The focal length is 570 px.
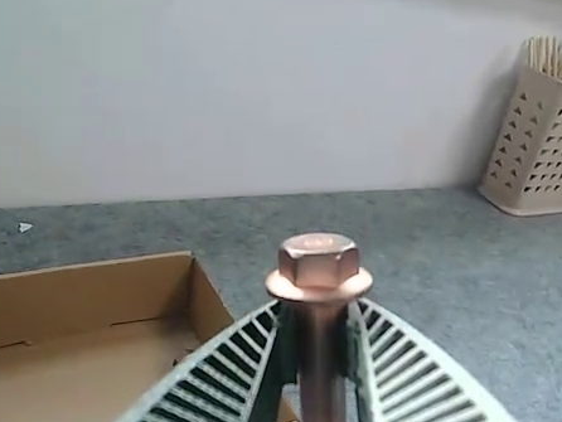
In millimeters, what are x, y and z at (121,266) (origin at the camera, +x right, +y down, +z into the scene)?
(-97, 34, 354)

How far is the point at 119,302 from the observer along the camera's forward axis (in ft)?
1.203

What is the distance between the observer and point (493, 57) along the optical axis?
60.2cm

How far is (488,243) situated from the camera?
0.578 m

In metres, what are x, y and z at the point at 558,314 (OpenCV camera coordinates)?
(0.245, 0.091, 0.486)

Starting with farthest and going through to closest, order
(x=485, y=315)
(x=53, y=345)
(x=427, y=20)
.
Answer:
(x=427, y=20), (x=485, y=315), (x=53, y=345)

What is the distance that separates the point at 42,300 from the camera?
340mm

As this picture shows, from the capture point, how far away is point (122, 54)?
1.467 ft

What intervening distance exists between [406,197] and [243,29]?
0.272m

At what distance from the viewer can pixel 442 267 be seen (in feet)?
1.698

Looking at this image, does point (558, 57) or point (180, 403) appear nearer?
point (180, 403)

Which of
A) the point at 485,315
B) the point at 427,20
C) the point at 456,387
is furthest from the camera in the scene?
the point at 427,20

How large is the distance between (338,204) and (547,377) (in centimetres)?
26.0

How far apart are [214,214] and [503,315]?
0.267 meters

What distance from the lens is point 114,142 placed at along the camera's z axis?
1.579 ft

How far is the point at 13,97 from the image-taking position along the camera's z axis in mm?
433

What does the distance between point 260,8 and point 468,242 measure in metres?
0.304

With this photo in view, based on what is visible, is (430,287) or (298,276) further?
(430,287)

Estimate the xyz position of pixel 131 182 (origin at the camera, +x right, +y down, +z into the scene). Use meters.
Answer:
(-0.129, -0.025, 0.506)

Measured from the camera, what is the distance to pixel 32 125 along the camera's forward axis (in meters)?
0.448

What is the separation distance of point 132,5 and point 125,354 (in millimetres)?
250

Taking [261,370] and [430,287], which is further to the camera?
[430,287]

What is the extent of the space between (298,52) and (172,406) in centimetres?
44.4
